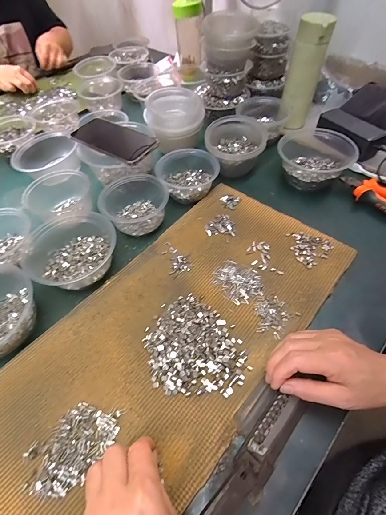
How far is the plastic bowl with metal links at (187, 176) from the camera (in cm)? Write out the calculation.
Endpoints: (154, 171), (219, 171)
True span ≈ 12.5 cm
Span in pixels = 219 − 154 = 65 px
Focal length ≈ 270 px
Distance = focal length × true span / span in pixels = 270 × 12.5 / 65 = 51.9 cm
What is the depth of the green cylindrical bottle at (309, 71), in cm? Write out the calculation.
Endpoints: (321, 12), (285, 129)
True span ≈ 25.8 cm
Span in pixels = √((321 − 285)² + (129 − 12)²) = 122 px
Distance = focal length × true span / span in pixels = 270 × 25.8 / 122 = 57.1 cm
